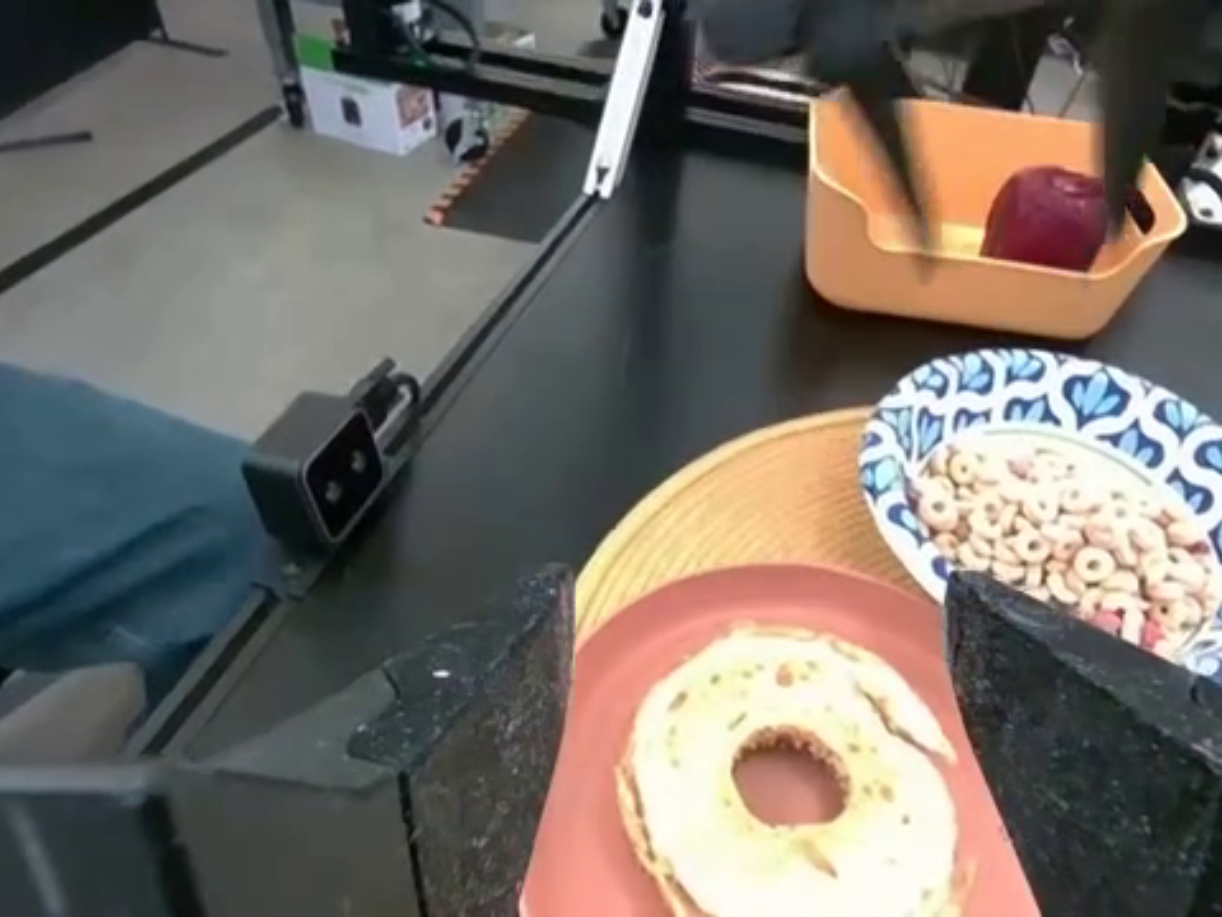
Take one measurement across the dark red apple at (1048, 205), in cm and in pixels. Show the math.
True size ≈ 5.3 cm
Endpoints: (1040, 263), (1055, 167)
Size in the image = √((1055 − 1040)² + (263 − 167)²) = 97 px
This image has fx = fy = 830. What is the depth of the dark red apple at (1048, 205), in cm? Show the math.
Distance = focal length × true size ÷ size in the image = 830 × 5.3 ÷ 97 = 45.4 cm
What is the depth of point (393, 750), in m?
0.061
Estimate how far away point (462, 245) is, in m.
2.078
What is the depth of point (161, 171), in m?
2.213
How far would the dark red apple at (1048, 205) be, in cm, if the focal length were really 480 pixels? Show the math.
Distance = focal length × true size ÷ size in the image = 480 × 5.3 ÷ 97 = 26.2 cm
